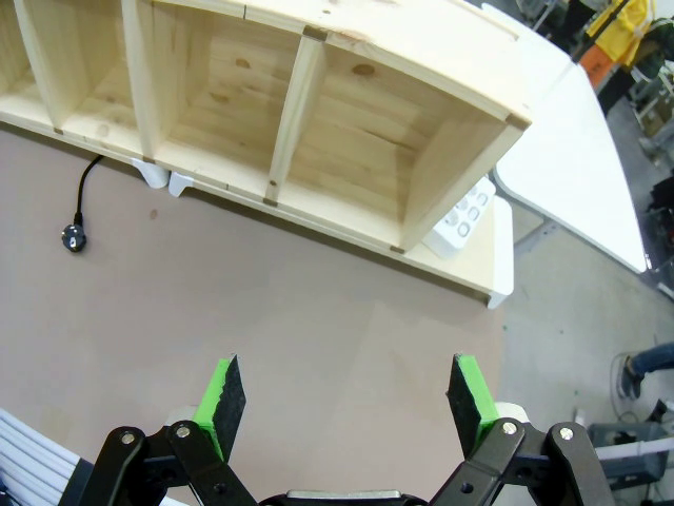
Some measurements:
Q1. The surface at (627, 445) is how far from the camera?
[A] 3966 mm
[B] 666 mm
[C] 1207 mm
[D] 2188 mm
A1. C

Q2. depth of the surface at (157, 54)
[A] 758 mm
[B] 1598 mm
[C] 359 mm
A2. C

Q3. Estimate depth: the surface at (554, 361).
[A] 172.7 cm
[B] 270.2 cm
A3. A

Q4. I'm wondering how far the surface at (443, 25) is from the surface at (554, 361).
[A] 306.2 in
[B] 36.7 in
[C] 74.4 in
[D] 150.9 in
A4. C

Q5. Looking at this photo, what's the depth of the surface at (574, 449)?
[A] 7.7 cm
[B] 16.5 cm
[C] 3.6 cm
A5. A

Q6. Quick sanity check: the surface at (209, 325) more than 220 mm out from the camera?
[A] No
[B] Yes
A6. B

